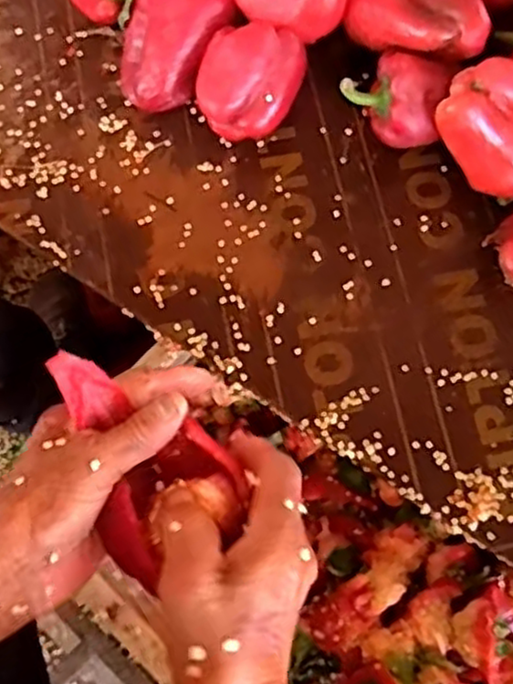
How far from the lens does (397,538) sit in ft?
1.662

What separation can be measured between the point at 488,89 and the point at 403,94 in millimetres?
53

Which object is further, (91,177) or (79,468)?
(91,177)

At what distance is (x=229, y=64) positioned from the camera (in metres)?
0.444

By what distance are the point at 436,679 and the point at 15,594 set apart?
0.961 ft

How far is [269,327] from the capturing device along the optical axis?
0.462m

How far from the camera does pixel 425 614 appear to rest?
0.476 m

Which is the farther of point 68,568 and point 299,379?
point 299,379

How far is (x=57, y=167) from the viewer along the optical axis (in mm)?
489

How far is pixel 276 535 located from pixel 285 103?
11.50 inches

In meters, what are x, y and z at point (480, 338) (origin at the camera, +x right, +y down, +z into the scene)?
(0.143, -0.003, 0.457)

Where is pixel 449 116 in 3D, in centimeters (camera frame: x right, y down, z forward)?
(11.8, -13.8, 43.2)

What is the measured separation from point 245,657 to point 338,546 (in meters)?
0.265

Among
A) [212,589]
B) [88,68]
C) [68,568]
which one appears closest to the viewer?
[212,589]

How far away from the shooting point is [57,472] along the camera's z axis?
0.962 feet

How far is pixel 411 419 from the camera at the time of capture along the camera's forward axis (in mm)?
444

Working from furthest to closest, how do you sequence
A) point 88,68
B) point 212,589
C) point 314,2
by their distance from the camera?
point 88,68 > point 314,2 > point 212,589

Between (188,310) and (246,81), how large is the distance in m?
0.151

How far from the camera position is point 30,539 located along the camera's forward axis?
0.930 ft

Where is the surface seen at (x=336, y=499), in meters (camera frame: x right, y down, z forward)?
(0.060, 0.119, 0.540)

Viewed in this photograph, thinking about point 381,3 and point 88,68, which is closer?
point 381,3

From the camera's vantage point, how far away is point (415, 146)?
473mm

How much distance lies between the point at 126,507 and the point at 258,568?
68mm
